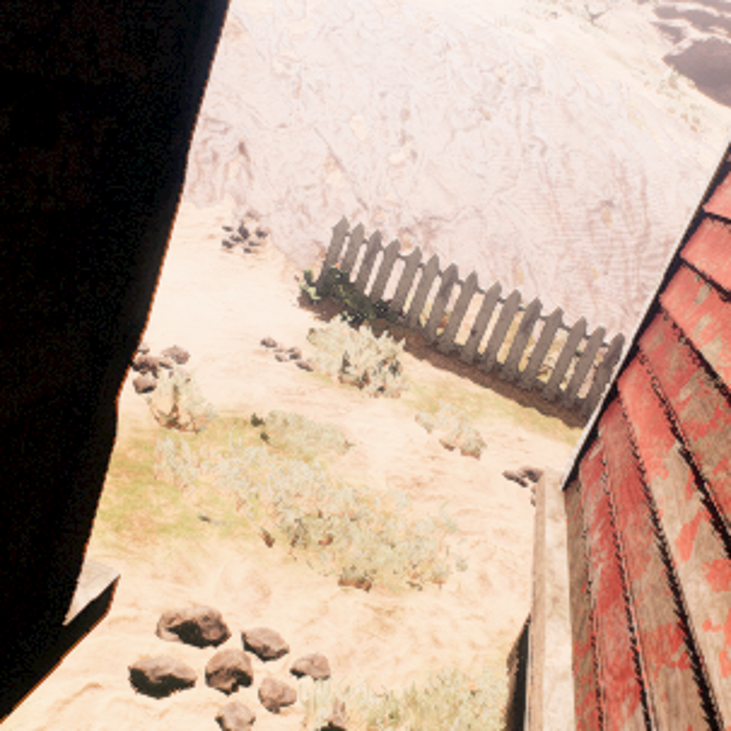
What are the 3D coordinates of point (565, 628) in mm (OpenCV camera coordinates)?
(698, 906, 2639)

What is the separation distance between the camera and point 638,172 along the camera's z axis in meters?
13.0

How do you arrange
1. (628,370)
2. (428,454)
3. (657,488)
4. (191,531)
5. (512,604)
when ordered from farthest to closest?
(428,454) → (512,604) → (191,531) → (628,370) → (657,488)

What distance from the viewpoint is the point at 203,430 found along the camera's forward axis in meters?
5.18

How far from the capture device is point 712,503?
1889mm

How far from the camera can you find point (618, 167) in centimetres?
1290

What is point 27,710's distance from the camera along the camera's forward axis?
2.88m

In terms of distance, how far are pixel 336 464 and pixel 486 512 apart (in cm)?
115

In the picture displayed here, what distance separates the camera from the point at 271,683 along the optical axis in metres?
3.34

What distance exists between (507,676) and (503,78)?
11835 millimetres

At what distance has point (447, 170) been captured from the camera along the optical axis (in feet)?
38.8

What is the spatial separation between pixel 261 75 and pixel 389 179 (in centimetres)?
262

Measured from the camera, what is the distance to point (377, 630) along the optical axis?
13.0 feet

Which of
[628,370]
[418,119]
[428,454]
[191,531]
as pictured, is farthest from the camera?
[418,119]

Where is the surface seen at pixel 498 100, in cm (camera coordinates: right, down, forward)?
(232, -458, 1313)

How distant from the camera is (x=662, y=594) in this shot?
1.96 m

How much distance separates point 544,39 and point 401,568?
44.5ft

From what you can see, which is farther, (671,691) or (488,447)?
(488,447)

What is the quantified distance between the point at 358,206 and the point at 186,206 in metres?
2.36

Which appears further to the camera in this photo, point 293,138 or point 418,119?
point 418,119

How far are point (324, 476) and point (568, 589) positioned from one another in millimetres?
2353

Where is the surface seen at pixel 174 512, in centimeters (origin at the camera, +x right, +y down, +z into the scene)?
(-104, 81, 434)

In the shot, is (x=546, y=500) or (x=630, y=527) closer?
(x=630, y=527)
